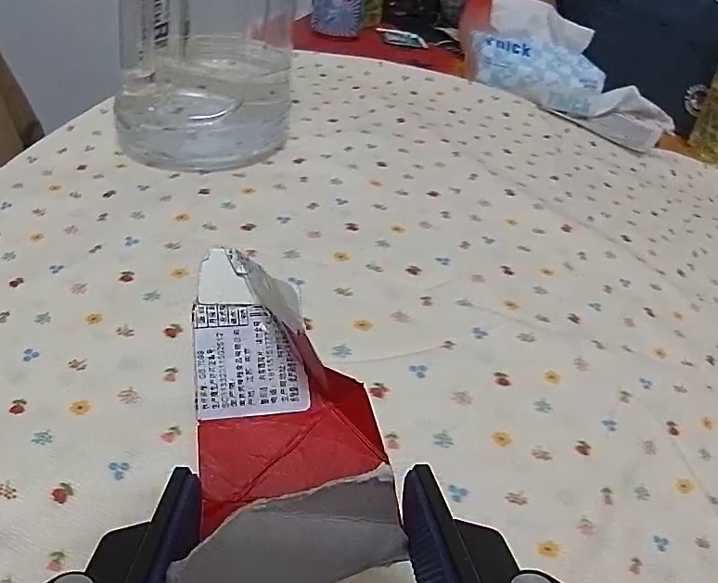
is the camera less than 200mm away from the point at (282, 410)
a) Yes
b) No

a) Yes

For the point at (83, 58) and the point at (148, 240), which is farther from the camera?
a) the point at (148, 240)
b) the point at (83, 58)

b) the point at (83, 58)

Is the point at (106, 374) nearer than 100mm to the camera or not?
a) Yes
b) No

b) No

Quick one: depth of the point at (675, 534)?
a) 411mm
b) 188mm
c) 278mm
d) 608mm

b) 188mm

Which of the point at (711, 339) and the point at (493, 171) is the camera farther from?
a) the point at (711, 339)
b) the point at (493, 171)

b) the point at (493, 171)

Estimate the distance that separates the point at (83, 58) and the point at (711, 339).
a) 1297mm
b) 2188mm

a) 1297mm

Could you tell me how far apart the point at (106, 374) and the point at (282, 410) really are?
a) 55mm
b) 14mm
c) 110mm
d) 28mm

c) 110mm

